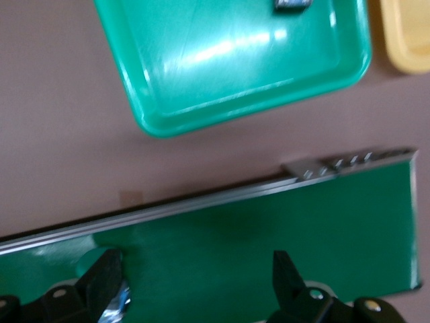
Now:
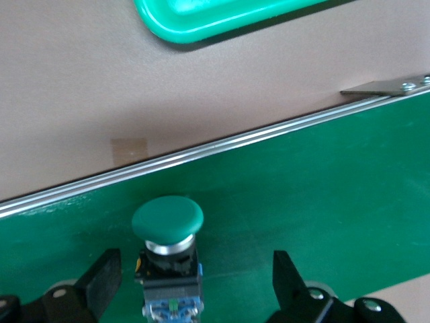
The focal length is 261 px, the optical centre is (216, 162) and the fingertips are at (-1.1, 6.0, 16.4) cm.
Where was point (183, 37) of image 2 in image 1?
[163, 133]
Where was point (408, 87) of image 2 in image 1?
[309, 174]
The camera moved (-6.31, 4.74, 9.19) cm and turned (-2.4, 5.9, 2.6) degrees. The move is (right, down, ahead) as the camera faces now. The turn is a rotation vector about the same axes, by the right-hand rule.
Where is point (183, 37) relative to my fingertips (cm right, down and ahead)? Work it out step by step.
In image 1: (163, 133)
Lens distortion: small
Corrected for the turn = (163, 133) rotated by (2.4, -5.9, -2.6) degrees = (132, 124)
Parallax in y = 124 - 37 = 87 px
Pixels from centre = 124 - 162 = -38 px
Depth = (focal length · move down - pixels from centre · move ahead) / parallax = (261 · 4.74 - (-38) · 9.19) / 87 = (1237.14 - (-349.22)) / 87 = 1586.36 / 87 = 18.2 cm
Right of the camera = (x - centre x) · depth / focal length = (183 - 216) · 18.2 / 261 = -2.3 cm
Down from the camera = (y - centre y) · depth / focal length = (37 - 162) · 18.2 / 261 = -8.7 cm
From the fingertips = (right, down, depth) - fingertips = (-2.3, -8.7, 18.2) - (-1.1, 6.0, 16.4) = (-1.2, -14.7, 1.8) cm
Between the fingers? no
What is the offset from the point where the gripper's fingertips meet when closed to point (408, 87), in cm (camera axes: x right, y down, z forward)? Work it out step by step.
In image 1: (309, 174)
Lens distortion: small
Corrected for the turn = (309, 174) rotated by (2.4, -5.9, -2.6) degrees = (280, 159)
Parallax in x = 280 - 408 = -128 px
Pixels from centre = 280 - 216 = 64 px
Depth = (focal length · move right - pixels from centre · move ahead) / parallax = (261 · (-6.31) - 64 · 9.19) / (-128) = (-1646.91 - 588.16) / (-128) = -2235.07 / (-128) = 17.5 cm
Right of the camera ≈ 13.1 cm
Down from the camera ≈ -5.1 cm
From the fingertips = (right, down, depth) - fingertips = (13.1, -5.1, 17.5) - (-1.1, 6.0, 16.4) = (14.2, -11.1, 1.1) cm
Between the fingers? no
